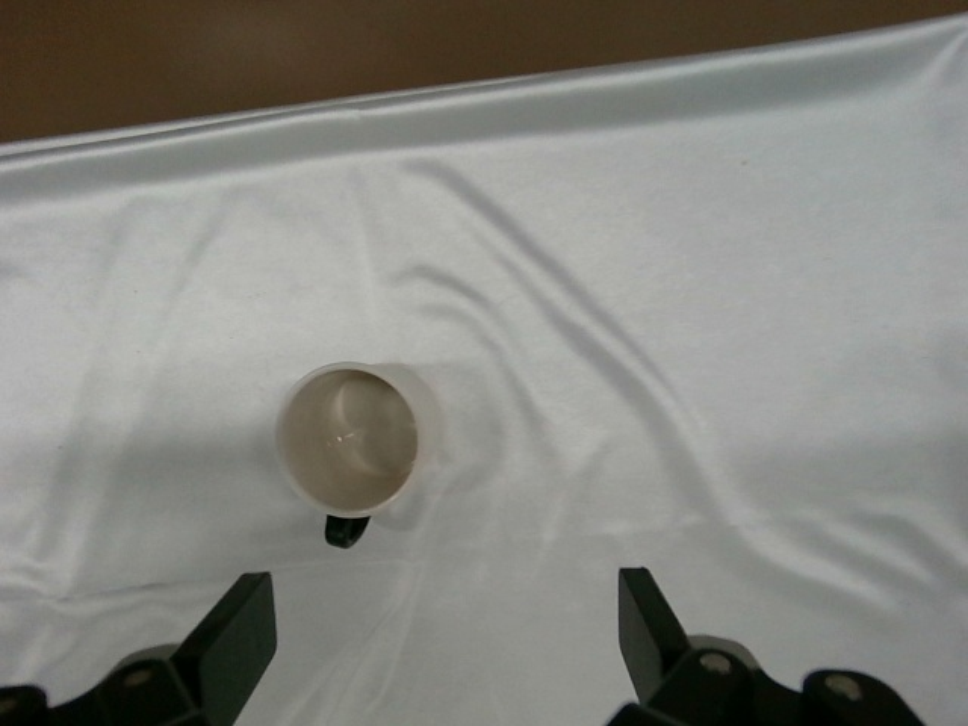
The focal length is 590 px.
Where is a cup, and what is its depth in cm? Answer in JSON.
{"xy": [357, 431], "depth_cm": 44.0}
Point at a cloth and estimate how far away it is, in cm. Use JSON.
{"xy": [670, 286], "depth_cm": 41.6}
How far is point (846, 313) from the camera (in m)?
0.40
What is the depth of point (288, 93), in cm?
44.0
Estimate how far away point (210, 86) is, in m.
0.45
